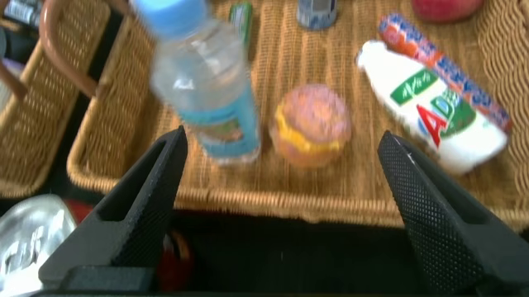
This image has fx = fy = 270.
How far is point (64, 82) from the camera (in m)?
0.332
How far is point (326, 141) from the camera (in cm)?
23.2
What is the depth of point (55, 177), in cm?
30.5
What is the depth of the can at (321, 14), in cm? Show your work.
Real size ≈ 4.7 cm
Opposite edges: (297, 14), (336, 14)
Apparent size = 336 - 297 = 39 px
Distance = focal length × real size / apparent size = 270 × 4.7 / 39 = 32.5 cm
